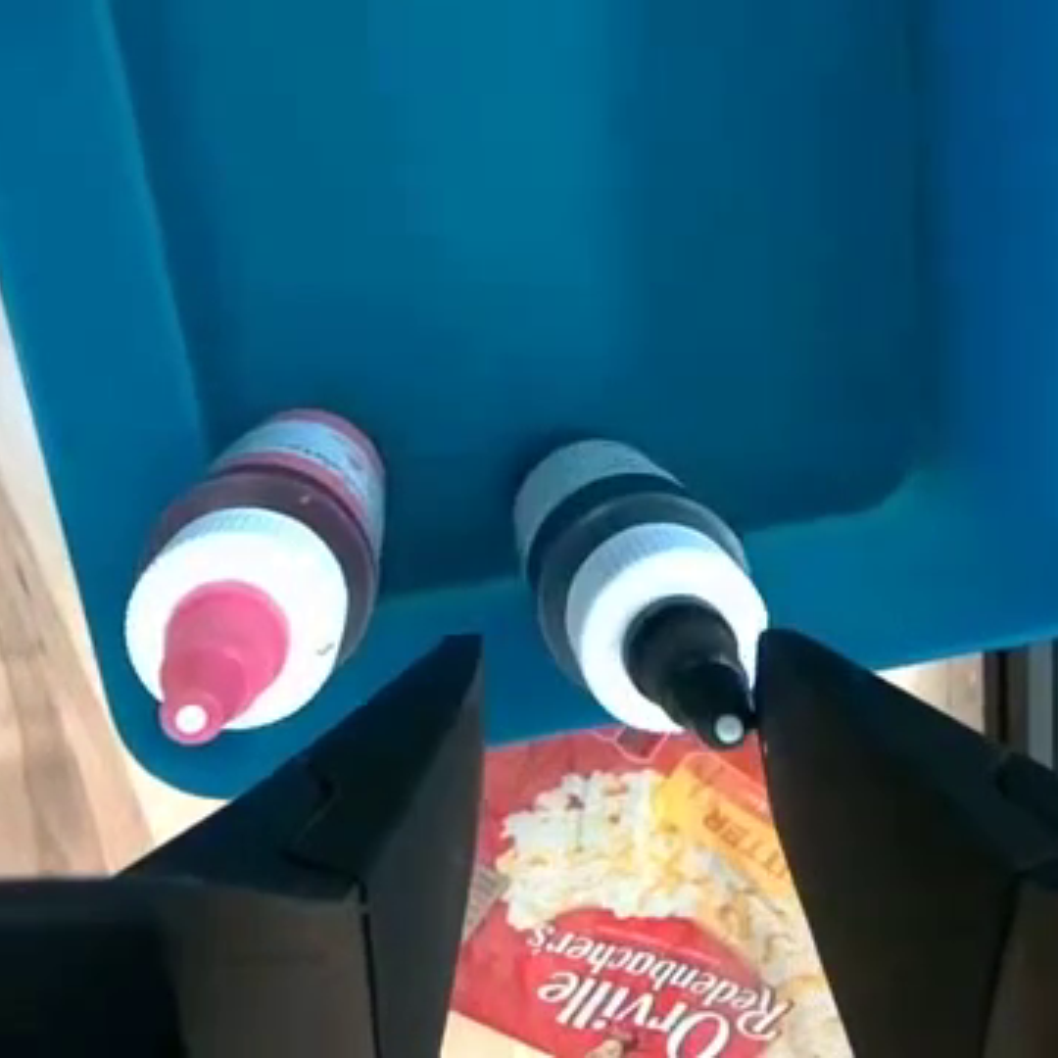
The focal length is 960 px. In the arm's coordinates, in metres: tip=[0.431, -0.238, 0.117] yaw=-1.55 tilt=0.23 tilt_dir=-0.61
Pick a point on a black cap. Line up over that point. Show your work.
Black cap: pixel (692, 665)
Spot straight below the gripper: (592, 616)
Gap right in the picture ≈ 0.011 m
Gap up in the picture ≈ -0.003 m
Picture right, in the arm's axes = (cos(yaw), sin(yaw)) = (cos(-1.55), sin(-1.55)) = (0.021, -1.000)
Picture up, in the arm's axes = (-sin(yaw), cos(yaw)) = (1.000, 0.021)
Move = gap right × picture right + gap up × picture up = 0.011 × (0.021, -1.000) + (-0.003) × (1.000, 0.021) = (-0.003, -0.011) m
New position = tip + move = (0.431, -0.238) + (-0.003, -0.011) = (0.428, -0.249) m
Distance to move = √((-0.003)² + (-0.011)²) = 0.011 m
Lined up to begin with (within 0.02 m)? 0.011 < 0.02, so yes
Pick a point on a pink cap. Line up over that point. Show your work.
Pink cap: pixel (239, 601)
Spot straight below the gripper: (592, 616)
Gap right in the picture ≈ -0.049 m
Gap up in the picture ≈ 0.006 m
Picture right, in the arm's axes = (cos(yaw), sin(yaw)) = (cos(-1.55), sin(-1.55)) = (0.021, -1.000)
Picture up, in the arm's axes = (-sin(yaw), cos(yaw)) = (1.000, 0.021)
Move = gap right × picture right + gap up × picture up = -0.049 × (0.021, -1.000) + 0.006 × (1.000, 0.021) = (0.005, 0.049) m
New position = tip + move = (0.431, -0.238) + (0.005, 0.049) = (0.436, -0.189) m
Distance to move = √(0.005² + 0.049²) = 0.049 m
Lined up to begin with (within 0.02 m)? 0.049 ≥ 0.02, so no
